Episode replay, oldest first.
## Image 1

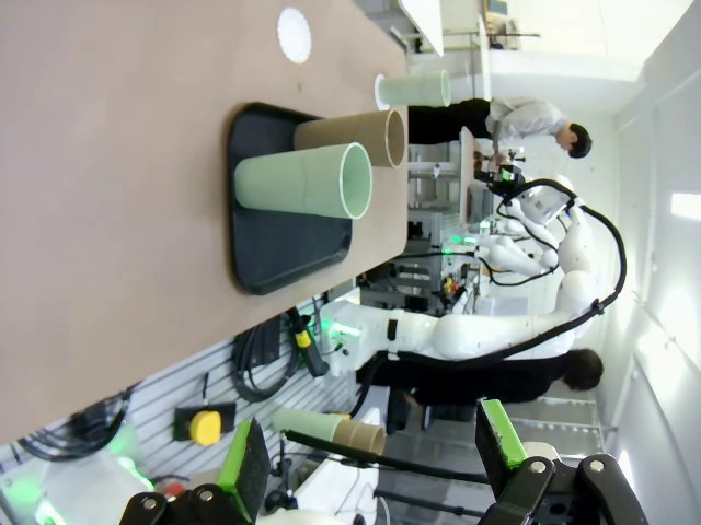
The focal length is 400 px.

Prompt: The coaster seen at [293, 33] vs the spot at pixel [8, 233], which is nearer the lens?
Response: the spot at pixel [8, 233]

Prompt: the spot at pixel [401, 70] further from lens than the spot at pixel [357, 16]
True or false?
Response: true

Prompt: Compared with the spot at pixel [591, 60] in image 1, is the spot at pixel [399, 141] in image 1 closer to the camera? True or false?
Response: true

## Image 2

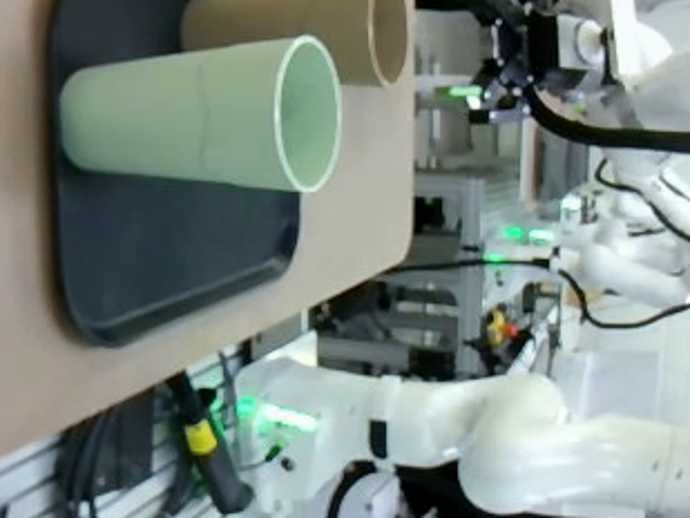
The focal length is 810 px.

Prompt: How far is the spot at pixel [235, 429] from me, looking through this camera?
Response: 98.4 centimeters

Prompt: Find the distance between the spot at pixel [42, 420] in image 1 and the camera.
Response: 26.4 centimeters

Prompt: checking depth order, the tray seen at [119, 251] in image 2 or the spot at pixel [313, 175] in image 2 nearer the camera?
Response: the spot at pixel [313, 175] in image 2

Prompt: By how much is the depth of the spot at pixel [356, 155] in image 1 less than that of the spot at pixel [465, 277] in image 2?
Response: 191.2 centimeters

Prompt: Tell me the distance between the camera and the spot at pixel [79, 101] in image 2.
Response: 46.9 centimeters

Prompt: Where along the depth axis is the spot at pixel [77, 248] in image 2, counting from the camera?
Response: 50.8 centimeters

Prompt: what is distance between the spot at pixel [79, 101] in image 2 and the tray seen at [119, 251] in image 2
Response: 12.2 centimeters

